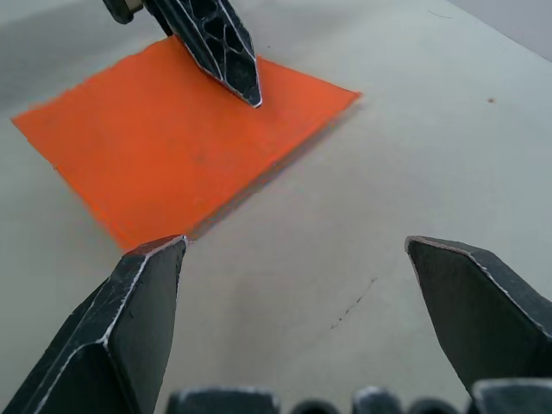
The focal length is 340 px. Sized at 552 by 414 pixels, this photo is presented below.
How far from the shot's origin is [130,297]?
6.4 centimetres

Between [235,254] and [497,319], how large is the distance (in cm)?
10.6

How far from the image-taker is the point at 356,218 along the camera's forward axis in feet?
0.544

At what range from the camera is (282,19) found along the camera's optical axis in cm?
25.2

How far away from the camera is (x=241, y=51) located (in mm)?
152

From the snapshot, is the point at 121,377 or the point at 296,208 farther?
the point at 296,208

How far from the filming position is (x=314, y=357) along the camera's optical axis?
0.132m

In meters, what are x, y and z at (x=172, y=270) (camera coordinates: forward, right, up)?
(0.090, -0.028, -0.018)

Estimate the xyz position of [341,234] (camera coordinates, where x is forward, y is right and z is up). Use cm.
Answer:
(16.1, 3.1, -1.4)

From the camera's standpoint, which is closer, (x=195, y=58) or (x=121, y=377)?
(x=121, y=377)

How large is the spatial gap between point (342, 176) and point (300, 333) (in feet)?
0.270

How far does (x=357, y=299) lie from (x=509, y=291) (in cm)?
8.5

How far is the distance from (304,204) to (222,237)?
44 millimetres

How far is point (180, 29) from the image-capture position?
0.151 metres

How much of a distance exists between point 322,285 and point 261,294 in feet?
0.088

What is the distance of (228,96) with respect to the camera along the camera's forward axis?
0.166m

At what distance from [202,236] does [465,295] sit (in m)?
0.110

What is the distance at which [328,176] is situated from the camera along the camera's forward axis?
0.177m

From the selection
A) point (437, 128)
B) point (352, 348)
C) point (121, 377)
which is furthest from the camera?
point (437, 128)

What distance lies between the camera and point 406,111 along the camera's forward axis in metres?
0.205

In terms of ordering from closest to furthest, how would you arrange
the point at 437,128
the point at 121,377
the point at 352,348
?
the point at 121,377 < the point at 352,348 < the point at 437,128

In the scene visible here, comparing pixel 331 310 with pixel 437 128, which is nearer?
pixel 331 310

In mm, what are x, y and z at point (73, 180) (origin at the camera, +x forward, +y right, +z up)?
(137, -83, 10)
